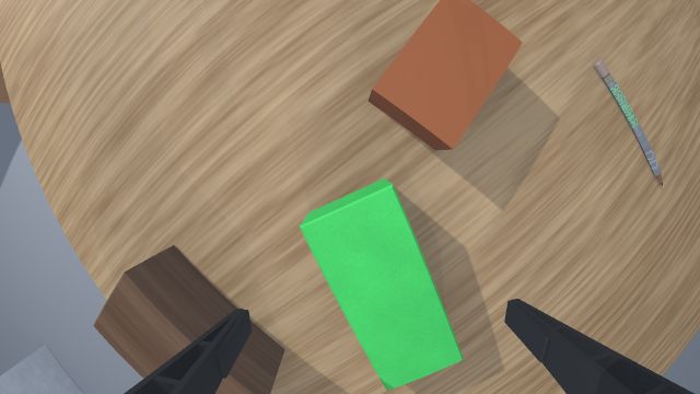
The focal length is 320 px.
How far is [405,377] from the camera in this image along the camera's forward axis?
5.09 inches

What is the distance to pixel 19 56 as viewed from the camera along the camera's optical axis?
0.14 m

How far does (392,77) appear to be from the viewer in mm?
118

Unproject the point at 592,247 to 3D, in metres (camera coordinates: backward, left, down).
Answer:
(-0.156, -0.151, 0.032)

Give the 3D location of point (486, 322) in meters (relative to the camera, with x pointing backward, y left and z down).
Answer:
(-0.161, -0.078, 0.072)

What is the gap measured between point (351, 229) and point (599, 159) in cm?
15.6

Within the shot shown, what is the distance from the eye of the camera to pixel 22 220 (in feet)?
2.61

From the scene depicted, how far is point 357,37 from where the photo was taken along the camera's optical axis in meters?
0.14

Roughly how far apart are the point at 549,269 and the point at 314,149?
0.15 m

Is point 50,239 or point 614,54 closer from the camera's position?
point 614,54

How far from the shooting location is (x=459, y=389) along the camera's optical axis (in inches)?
6.60

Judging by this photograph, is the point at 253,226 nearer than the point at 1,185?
Yes

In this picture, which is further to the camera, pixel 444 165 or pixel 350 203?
pixel 444 165

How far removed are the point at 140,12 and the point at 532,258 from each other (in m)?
0.27

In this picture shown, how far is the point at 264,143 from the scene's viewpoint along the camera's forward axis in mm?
149

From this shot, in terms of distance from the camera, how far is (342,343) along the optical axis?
163 millimetres

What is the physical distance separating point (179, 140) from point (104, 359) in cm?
130.8
